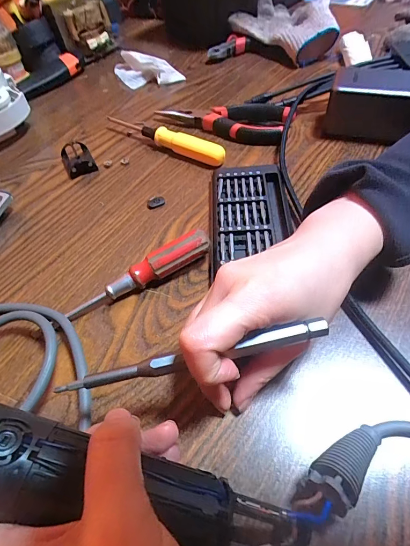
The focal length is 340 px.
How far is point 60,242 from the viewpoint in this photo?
29.5 centimetres

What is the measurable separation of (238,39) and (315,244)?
1.435ft

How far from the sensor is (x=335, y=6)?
587 millimetres

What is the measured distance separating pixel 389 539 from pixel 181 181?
0.995 ft

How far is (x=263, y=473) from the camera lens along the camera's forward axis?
180mm

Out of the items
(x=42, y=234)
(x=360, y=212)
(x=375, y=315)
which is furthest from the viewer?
(x=42, y=234)

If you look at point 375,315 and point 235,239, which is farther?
point 235,239

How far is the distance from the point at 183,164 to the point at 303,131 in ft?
0.458

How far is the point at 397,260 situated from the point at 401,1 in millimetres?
599

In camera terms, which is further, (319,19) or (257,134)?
(319,19)

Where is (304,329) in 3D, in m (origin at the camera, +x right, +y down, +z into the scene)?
(0.050, 0.028, 0.171)

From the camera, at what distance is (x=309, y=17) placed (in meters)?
0.454

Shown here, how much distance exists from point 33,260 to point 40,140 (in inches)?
7.88

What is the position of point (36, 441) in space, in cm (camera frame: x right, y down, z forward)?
(-6.1, 6.1, 12.2)

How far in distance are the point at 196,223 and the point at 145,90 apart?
10.73 inches

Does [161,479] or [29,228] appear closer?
[161,479]

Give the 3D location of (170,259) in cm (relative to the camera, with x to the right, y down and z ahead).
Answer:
(-2.5, -1.0, 24.8)

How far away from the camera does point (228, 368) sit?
0.163 m

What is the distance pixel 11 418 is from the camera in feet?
0.415

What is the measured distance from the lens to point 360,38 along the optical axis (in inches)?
18.05

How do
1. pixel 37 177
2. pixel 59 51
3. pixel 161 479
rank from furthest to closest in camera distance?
pixel 59 51
pixel 37 177
pixel 161 479

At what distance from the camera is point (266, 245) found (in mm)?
263

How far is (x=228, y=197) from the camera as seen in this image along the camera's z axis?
0.979 feet
